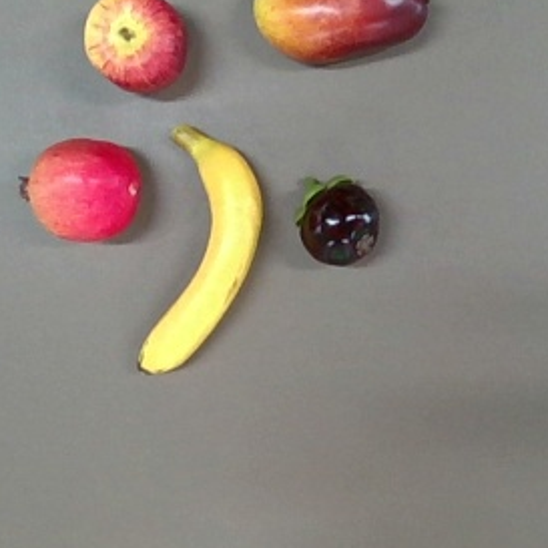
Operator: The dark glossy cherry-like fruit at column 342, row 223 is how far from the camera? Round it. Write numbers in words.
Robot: Fifty-six centimetres
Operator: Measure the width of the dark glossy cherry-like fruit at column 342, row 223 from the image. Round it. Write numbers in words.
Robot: Six centimetres
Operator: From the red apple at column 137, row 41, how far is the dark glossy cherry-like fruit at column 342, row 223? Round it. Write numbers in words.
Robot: Nineteen centimetres
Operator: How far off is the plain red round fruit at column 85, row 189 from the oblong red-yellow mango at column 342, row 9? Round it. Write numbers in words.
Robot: Twenty-two centimetres
